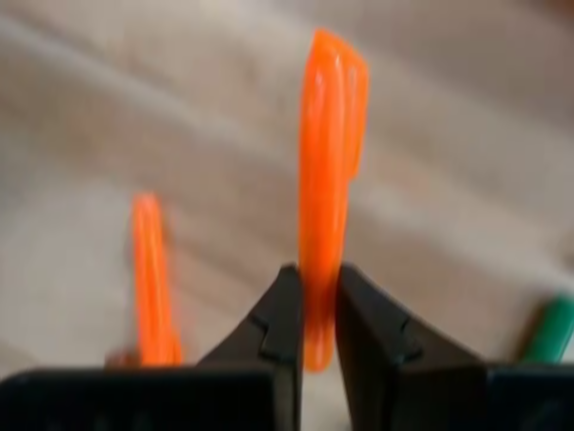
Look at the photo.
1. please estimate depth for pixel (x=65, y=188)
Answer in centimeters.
approximately 16.0 cm
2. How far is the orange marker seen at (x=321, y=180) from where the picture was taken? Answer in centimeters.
approximately 9.1 cm
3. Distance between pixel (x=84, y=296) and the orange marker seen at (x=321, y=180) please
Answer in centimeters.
approximately 12.3 cm
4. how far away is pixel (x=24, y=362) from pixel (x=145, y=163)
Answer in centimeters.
approximately 9.9 cm
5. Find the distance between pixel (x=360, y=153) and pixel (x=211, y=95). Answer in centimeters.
approximately 6.6 cm
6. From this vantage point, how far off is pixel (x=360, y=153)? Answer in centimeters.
approximately 15.8 cm
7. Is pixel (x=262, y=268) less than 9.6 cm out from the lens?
nope
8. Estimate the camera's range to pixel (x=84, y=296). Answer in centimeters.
approximately 16.0 cm
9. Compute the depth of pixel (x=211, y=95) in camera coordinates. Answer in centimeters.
approximately 16.0 cm
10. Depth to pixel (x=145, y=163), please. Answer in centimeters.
approximately 16.0 cm
